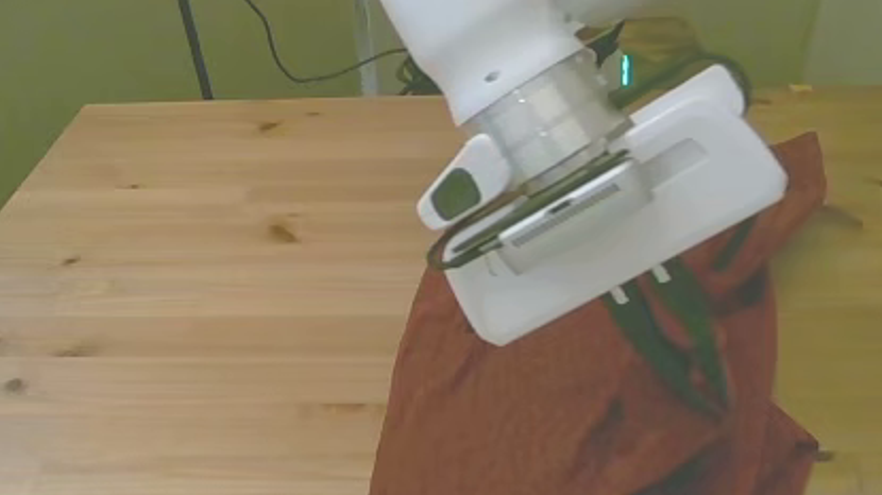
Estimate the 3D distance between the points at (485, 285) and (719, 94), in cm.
17.4
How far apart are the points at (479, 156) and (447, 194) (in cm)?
3.3
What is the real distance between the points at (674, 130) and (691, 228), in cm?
5.5
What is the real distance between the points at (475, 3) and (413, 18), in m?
0.037
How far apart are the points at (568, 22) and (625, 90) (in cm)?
6.5
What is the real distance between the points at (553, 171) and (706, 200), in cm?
8.4
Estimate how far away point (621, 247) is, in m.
0.472
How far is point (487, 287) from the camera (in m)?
0.501
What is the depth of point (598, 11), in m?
0.498
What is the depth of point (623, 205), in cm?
46.7
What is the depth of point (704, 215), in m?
0.455
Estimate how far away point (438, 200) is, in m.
0.485
